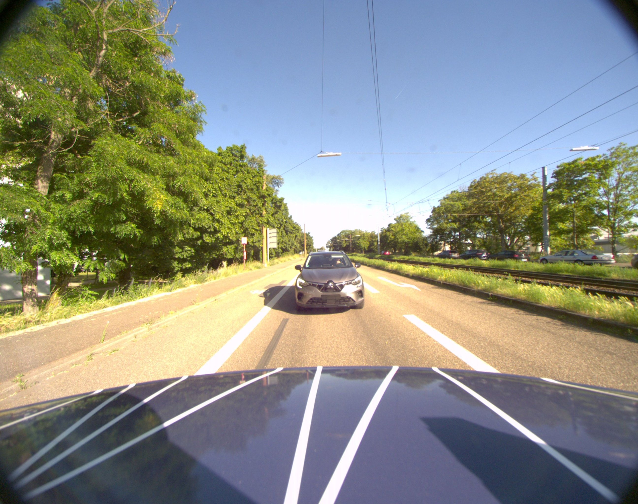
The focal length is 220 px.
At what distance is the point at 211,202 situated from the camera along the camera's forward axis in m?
12.5

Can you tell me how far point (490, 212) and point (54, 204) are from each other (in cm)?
4433

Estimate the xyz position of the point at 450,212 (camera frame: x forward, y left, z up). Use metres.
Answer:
(47.31, -27.50, 8.85)

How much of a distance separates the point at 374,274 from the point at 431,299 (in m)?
8.30

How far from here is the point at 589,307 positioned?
5.12m

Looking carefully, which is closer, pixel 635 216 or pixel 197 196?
pixel 197 196

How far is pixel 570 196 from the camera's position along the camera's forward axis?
78.4 feet

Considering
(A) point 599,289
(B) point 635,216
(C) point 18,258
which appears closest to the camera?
(C) point 18,258

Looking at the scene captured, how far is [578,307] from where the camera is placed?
4.50 meters

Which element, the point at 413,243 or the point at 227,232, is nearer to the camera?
the point at 227,232

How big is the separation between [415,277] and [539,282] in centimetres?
552

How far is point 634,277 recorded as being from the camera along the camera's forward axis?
960 cm

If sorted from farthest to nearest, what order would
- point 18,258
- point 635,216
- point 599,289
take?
point 635,216 → point 599,289 → point 18,258

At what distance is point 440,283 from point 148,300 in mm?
11680

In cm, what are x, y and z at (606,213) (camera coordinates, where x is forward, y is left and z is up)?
(2469, -3152, 454)

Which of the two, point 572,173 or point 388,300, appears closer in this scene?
point 388,300

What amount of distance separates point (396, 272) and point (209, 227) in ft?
37.7

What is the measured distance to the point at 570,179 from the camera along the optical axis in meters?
24.5

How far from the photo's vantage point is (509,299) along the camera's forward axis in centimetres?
615

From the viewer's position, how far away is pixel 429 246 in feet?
201

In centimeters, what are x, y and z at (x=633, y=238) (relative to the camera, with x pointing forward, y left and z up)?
(2255, -3153, 164)

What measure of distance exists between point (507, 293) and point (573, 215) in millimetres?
29595

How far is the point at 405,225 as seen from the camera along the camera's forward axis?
6667 centimetres
